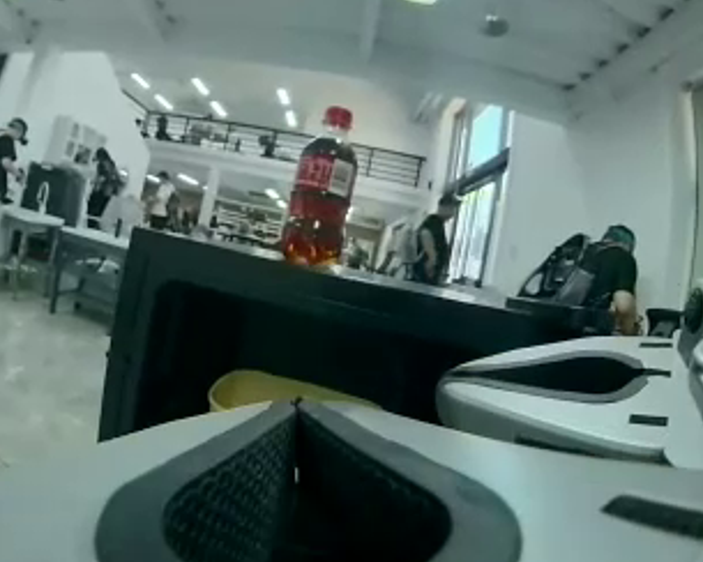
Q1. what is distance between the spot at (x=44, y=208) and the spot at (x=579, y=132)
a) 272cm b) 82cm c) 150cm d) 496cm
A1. d)

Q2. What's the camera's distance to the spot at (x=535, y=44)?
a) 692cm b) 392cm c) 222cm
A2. c)

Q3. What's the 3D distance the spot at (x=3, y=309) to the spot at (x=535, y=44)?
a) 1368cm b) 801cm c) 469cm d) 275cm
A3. c)

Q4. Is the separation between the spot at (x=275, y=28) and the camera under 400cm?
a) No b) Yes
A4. b)

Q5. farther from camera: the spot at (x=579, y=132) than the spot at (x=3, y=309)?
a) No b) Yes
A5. b)

